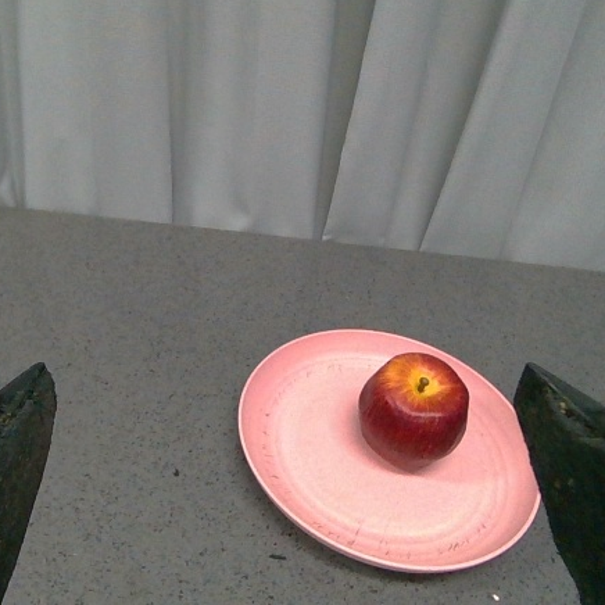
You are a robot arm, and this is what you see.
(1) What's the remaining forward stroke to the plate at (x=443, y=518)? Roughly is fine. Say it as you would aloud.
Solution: seventeen centimetres
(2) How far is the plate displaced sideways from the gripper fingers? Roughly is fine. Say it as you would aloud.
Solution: right fourteen centimetres
